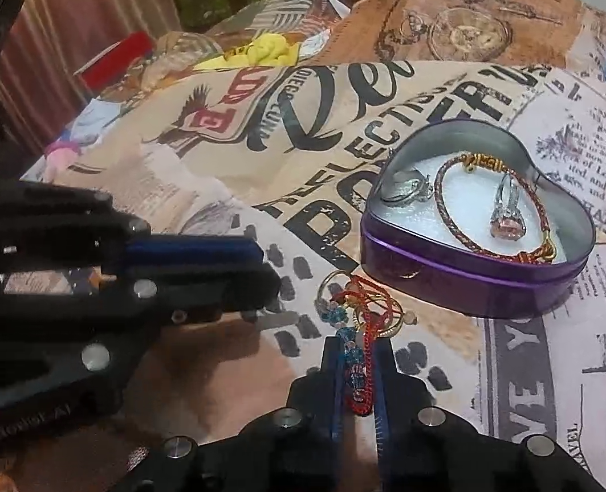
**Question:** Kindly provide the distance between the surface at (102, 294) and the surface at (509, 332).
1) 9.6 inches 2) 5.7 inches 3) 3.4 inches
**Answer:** 2) 5.7 inches

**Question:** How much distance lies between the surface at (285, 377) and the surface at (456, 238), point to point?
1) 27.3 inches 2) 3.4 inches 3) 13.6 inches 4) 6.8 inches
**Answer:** 2) 3.4 inches

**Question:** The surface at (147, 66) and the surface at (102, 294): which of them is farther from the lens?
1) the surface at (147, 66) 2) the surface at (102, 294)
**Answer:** 1) the surface at (147, 66)

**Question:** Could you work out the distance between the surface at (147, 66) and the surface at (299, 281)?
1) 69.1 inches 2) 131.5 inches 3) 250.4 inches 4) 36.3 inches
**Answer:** 4) 36.3 inches

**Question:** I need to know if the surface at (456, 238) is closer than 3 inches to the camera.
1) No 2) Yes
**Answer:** 1) No

